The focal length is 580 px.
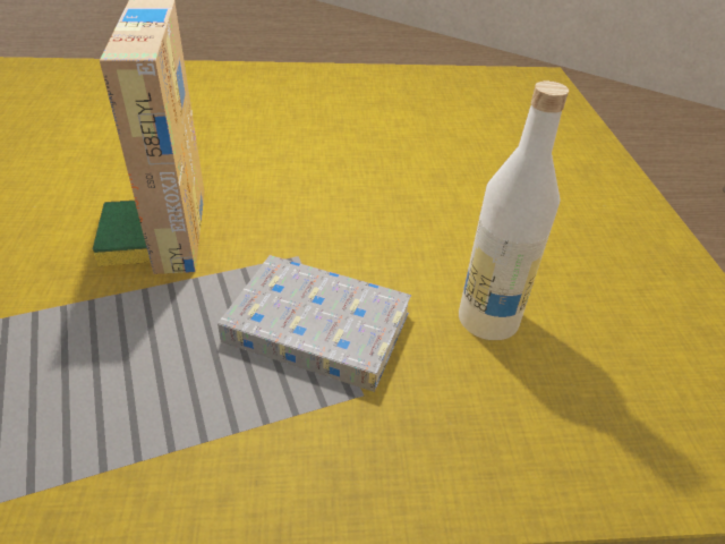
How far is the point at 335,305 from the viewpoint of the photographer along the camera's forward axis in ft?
2.268

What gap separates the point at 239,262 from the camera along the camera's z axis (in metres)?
0.789

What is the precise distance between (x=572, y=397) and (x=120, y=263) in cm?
58.4

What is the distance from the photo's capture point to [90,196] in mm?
884

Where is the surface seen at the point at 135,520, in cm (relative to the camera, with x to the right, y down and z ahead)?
(-20.3, 22.2, 52.1)

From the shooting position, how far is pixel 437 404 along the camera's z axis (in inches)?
24.85

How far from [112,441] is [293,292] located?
0.824ft

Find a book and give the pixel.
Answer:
(317, 321)

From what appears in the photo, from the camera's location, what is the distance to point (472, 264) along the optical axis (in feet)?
2.182

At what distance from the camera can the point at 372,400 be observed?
63.0 cm

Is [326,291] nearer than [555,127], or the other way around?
[555,127]

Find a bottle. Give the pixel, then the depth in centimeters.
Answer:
(514, 224), 59.2 centimeters

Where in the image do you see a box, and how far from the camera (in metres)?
(156, 130), 0.631 metres

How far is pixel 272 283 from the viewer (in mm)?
714

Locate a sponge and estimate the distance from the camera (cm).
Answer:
(119,236), 77.0 cm

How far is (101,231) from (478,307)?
0.500 metres

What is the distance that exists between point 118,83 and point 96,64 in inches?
30.17

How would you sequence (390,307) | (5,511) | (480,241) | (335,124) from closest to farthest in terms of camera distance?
(5,511), (480,241), (390,307), (335,124)

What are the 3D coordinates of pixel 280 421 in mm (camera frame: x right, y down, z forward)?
(-85, 154, 606)

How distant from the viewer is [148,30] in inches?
25.20

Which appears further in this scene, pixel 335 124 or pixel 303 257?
pixel 335 124
